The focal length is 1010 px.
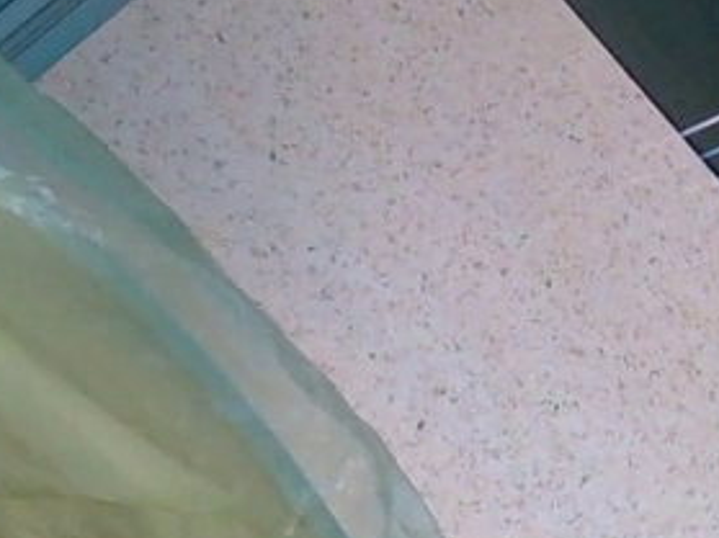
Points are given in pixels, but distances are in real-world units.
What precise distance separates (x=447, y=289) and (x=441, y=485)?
0.09 metres

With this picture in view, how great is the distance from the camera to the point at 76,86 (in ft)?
1.34

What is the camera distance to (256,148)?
44.1 cm

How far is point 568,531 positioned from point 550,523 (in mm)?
11

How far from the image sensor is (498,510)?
0.46 meters

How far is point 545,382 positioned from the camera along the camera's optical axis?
0.49 m

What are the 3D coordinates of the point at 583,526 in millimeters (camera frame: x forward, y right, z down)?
(484, 107, 122)

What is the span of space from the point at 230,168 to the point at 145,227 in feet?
1.12

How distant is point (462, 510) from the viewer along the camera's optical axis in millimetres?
454

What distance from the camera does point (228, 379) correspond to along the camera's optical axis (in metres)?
0.10

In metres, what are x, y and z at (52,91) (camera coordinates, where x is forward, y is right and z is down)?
(0.403, -0.124, -0.072)

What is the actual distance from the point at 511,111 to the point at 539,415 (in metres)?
0.15

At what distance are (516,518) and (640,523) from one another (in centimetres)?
7.6

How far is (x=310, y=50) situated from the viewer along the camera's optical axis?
1.525 feet

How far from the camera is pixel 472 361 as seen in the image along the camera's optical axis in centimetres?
47.3

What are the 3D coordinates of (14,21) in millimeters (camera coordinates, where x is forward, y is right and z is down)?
(408, -142, -102)

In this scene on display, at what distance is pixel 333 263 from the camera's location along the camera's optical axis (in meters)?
0.45

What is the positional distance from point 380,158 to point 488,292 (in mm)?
83
